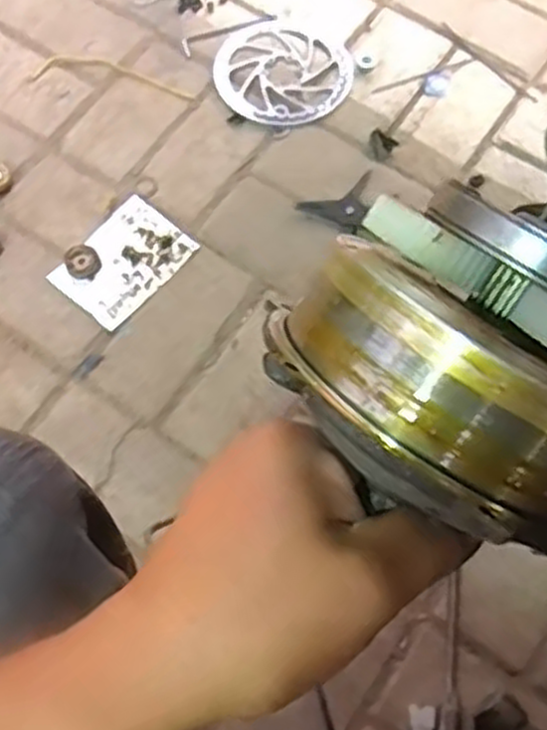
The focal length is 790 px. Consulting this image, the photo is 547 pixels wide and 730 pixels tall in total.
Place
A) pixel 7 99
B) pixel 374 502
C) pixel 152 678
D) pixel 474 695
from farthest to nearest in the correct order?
pixel 7 99
pixel 474 695
pixel 374 502
pixel 152 678

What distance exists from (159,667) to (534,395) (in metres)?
0.116

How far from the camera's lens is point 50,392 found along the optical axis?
0.755 metres

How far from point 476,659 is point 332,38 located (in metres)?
0.686

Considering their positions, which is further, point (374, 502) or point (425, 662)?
point (425, 662)

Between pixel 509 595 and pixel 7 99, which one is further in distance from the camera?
pixel 7 99

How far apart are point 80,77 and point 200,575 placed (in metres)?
0.810

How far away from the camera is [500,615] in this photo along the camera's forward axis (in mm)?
681

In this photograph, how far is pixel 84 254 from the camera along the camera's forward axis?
2.601ft

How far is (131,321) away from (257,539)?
595 millimetres

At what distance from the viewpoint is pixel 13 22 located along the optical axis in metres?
0.908

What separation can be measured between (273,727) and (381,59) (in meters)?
0.710

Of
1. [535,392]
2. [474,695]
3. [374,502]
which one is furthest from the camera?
[474,695]

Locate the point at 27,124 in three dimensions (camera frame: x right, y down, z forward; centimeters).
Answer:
(-27.4, -26.7, 86.6)

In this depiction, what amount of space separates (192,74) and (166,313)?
30.5cm

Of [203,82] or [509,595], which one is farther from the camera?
[203,82]

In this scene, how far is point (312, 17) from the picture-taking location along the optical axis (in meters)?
0.939

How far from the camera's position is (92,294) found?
78.4 centimetres

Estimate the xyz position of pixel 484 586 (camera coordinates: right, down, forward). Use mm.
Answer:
(182, 192, 686)

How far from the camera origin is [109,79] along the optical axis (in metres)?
0.895

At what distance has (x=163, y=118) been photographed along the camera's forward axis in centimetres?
88.3

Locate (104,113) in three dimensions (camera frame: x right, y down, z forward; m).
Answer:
(-0.189, -0.280, 0.877)

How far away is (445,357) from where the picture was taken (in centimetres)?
20.1
